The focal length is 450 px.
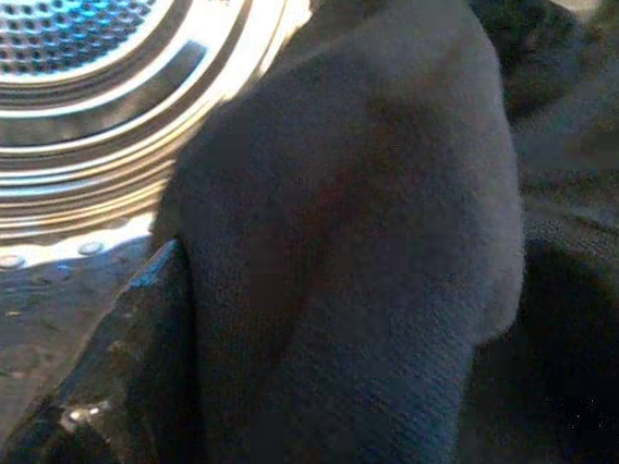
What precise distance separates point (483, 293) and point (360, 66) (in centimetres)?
5.2

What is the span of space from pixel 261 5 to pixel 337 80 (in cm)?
44.6

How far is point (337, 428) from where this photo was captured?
0.181 ft

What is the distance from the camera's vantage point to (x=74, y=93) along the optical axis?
1.462 feet

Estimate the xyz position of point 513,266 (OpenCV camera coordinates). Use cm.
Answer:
(3.2, 0.5, 6.9)

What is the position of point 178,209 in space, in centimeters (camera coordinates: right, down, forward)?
(-2.6, -0.5, 9.0)

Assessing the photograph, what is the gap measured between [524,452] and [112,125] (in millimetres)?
479

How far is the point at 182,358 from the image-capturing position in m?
0.074

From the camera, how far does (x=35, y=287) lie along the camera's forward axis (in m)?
0.379

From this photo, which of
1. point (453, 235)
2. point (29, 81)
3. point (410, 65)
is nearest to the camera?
point (453, 235)

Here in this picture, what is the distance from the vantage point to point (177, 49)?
47.4 centimetres

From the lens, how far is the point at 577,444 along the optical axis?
2.86 inches

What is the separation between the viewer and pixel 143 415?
6.2 cm

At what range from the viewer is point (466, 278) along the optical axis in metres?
0.062

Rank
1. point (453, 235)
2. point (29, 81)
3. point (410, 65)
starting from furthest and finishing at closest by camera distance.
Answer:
point (29, 81) → point (410, 65) → point (453, 235)

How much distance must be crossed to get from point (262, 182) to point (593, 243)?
7.2cm

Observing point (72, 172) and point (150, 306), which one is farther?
point (72, 172)

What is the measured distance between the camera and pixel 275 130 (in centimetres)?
8.9

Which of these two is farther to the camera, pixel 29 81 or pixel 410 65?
pixel 29 81

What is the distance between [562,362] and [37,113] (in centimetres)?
49.5

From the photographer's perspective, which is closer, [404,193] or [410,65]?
[404,193]

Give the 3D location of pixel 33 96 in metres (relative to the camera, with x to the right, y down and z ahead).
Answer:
(-0.268, -0.132, 0.432)
